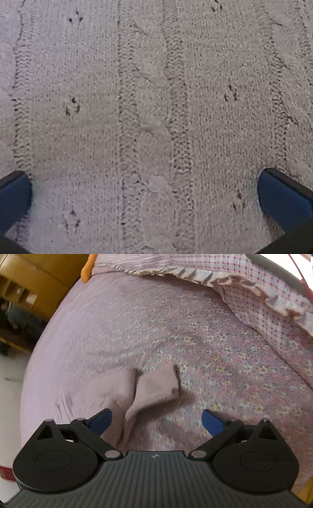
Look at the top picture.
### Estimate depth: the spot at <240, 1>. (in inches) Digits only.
6.4

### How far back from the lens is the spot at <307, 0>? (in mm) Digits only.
161

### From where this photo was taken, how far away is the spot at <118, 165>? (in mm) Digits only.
135

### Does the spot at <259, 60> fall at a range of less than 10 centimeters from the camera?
No

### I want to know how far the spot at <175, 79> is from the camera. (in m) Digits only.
0.147

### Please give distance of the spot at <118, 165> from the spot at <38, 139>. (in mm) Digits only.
36

